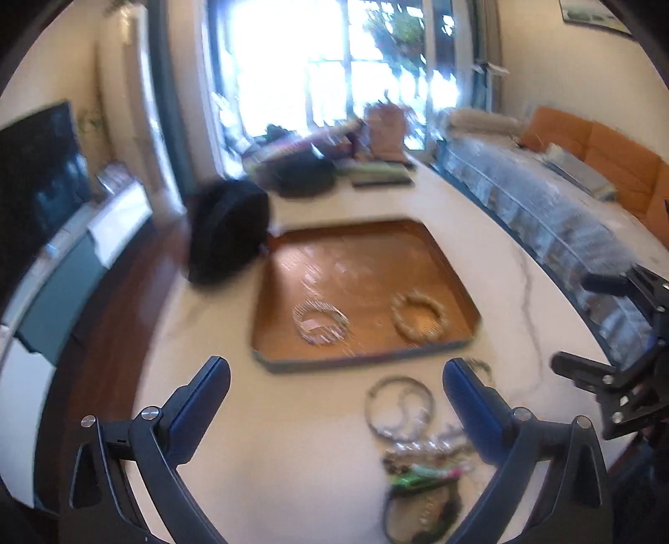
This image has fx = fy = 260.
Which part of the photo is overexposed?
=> The window at the back is overexposed, with bright daylight washing out much of the view outside.
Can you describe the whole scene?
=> A pale table in a living room holds a shallow brownish tray with bracelet-like rings in it, more jewelry-like pieces in front, and dark items behind. A couch with orange back cushions is on the right, a dark screen above a low cabinet is on the left, and a bright window is at the back. Black robotic gripper parts reach in from the bottom and right edges.
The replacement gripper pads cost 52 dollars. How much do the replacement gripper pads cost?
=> The replacement gripper pads cost 52 dollars.
Find the depth of point (492, 362).
=> 231 millimeters
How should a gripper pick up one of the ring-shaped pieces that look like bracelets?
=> It should close gently on one side of the band and lift slowly, so the piece isn't bent or snagged on anything nearby.
Which of point (234, 416) or the copper tray at (439, 255) is the shorter distance from the camera?
=> Point (234, 416)
